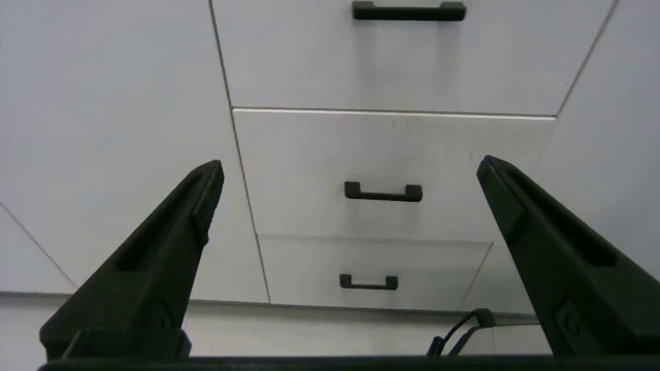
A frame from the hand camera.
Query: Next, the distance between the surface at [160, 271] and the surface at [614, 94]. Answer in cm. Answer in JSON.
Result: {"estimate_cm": 45.4}
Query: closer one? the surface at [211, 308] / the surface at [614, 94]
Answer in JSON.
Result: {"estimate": "surface at [614, 94]"}
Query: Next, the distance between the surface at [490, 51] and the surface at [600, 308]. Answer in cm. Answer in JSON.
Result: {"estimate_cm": 32.3}
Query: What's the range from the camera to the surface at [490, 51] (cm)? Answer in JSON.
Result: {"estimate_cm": 32.8}
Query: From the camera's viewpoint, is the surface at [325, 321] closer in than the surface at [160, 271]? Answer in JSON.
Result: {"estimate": false}
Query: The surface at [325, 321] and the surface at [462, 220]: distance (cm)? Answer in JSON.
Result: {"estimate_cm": 41.5}
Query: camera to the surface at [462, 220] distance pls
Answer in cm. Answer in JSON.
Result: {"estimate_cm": 47.9}
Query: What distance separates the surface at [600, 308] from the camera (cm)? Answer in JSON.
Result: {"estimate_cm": 7.1}
